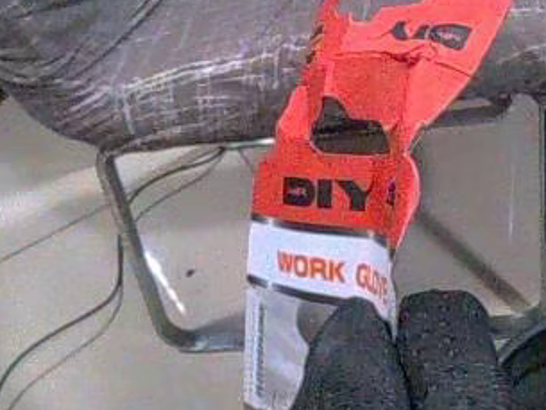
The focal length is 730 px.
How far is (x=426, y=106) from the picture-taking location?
10.8 cm

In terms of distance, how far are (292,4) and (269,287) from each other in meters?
0.467

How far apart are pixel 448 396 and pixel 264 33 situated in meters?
0.498

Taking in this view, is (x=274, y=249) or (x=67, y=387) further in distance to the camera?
(x=67, y=387)

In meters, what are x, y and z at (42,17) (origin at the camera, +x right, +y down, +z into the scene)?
(-0.162, -0.132, 0.547)

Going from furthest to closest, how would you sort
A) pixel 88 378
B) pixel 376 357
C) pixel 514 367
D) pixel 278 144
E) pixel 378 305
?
pixel 88 378, pixel 514 367, pixel 278 144, pixel 378 305, pixel 376 357

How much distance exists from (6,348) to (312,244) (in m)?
0.905

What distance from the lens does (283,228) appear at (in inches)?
4.70

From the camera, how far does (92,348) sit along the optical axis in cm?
90.3

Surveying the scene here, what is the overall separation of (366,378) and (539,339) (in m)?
0.490

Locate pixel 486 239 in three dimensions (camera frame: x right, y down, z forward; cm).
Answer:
(25.9, 4.2, 86.9)

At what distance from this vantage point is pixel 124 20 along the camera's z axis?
59.9cm

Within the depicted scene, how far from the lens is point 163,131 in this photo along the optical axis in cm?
56.7

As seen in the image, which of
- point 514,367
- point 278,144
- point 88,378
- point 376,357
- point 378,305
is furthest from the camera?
point 88,378

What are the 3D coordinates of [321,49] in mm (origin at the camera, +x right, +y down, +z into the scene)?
(8, -26, 126)

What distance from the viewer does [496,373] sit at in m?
0.074

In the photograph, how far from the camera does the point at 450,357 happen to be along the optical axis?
0.259 feet

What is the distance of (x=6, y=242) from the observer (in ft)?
3.424

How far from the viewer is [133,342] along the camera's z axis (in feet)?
2.926

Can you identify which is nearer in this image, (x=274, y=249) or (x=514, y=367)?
(x=274, y=249)

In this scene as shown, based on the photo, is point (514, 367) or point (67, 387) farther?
point (67, 387)

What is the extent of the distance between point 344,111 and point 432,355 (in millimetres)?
55

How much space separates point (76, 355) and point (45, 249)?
0.592 feet
